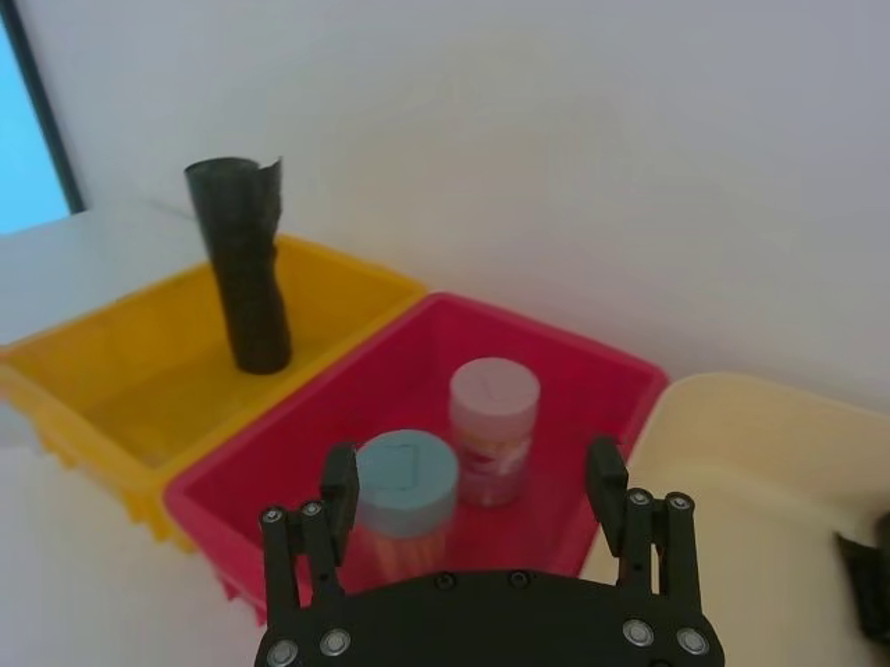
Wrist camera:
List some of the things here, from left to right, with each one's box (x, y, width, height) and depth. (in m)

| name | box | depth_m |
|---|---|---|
| yellow plastic bin | [0, 236, 426, 313] | 0.413 |
| red plastic bin | [165, 293, 503, 328] | 0.398 |
| black object | [185, 158, 106, 216] | 0.352 |
| black object | [254, 438, 471, 229] | 0.089 |
| jar with blue lid | [357, 429, 102, 153] | 0.245 |
| jar with pink lid | [449, 357, 92, 150] | 0.300 |
| beige plastic bin | [630, 374, 260, 293] | 0.356 |

